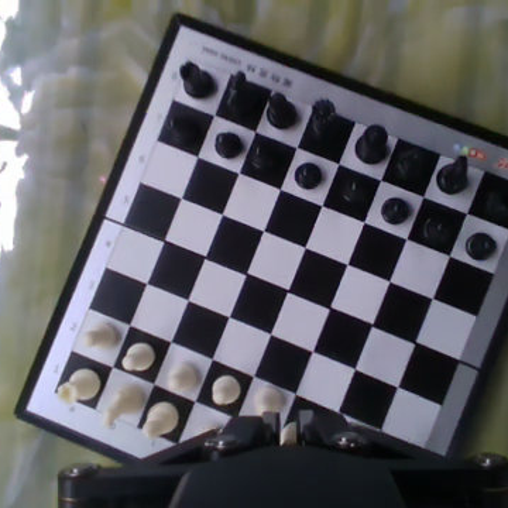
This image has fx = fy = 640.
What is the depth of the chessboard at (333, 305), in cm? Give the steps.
Actual size ~ 20.7 cm
Edge pixels: (96, 212), (488, 367)
Size in the image = sqrt((488 - 96)**2 + (367 - 212)**2) = 422 px
Distance = focal length * actual size / size in the image = 640 * 20.7 / 422 = 31.4 cm
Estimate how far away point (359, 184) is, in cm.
30.0
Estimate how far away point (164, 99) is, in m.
0.318
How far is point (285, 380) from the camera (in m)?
0.309
